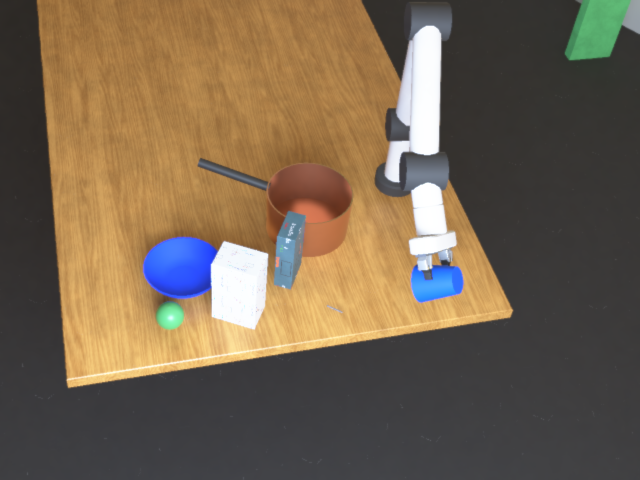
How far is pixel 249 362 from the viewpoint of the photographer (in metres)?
2.66

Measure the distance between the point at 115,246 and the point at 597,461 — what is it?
145.5cm

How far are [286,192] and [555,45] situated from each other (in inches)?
84.50

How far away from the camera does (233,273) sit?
1.83 meters

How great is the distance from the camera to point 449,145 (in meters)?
3.39

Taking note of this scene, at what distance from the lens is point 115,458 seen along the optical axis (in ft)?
7.93

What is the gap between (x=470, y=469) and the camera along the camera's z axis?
248.0 centimetres

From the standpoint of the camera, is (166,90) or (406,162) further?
(166,90)

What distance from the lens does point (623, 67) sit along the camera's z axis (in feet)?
12.54

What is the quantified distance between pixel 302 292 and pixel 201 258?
0.24 meters

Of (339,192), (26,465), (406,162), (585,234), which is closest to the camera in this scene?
(406,162)

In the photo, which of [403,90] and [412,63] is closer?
[412,63]

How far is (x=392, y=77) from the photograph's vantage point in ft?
8.49

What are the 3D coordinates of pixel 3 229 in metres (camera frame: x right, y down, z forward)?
(-1.024, -0.034, 2.931)

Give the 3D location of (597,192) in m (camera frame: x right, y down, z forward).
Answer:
(1.005, -0.172, 3.281)

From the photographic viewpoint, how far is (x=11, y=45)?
3585 mm

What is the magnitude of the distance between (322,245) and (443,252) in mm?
318
